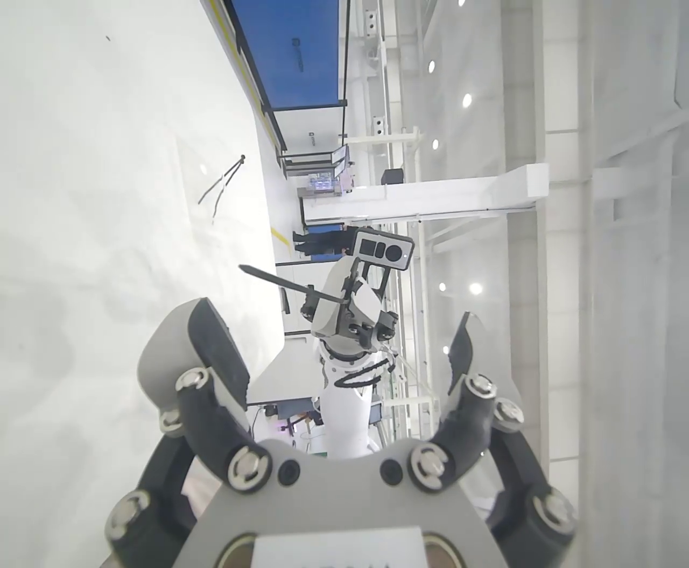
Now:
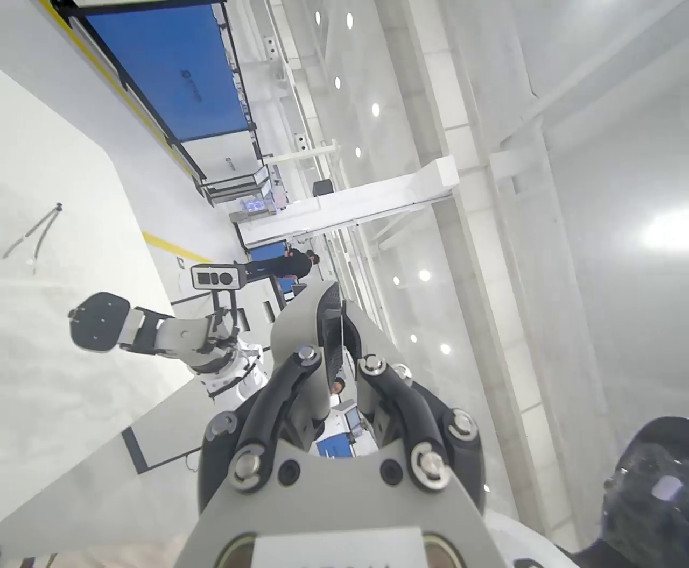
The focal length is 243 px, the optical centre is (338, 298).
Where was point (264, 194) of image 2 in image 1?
[336, 174]
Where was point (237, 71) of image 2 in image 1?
[344, 43]
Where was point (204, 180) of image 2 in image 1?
[284, 151]
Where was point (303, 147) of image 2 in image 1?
[379, 132]
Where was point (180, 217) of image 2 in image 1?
hidden
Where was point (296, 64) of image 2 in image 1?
[392, 43]
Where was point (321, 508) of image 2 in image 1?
on the gripper
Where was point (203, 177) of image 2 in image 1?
[284, 149]
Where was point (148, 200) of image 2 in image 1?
hidden
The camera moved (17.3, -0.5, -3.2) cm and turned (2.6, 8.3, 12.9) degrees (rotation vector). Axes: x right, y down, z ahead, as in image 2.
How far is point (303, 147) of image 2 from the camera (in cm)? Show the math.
Same point in image 1: (379, 132)
Lens distortion: small
Without the rotation = (379, 132) rotated by (-2.6, -8.3, -12.9) degrees = (308, 147)
Shift in x = 308 - 303 = 5 px, too small to triangulate
Estimated depth: about 464.3 cm
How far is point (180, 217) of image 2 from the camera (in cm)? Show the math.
Same point in image 1: hidden, so can't triangulate
Estimated depth: about 234.2 cm
